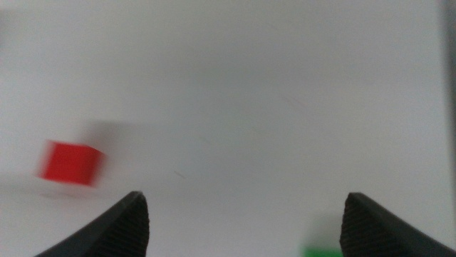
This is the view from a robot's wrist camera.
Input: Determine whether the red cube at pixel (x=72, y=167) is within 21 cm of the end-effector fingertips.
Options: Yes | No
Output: No
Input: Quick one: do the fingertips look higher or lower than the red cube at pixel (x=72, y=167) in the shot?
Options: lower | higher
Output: lower
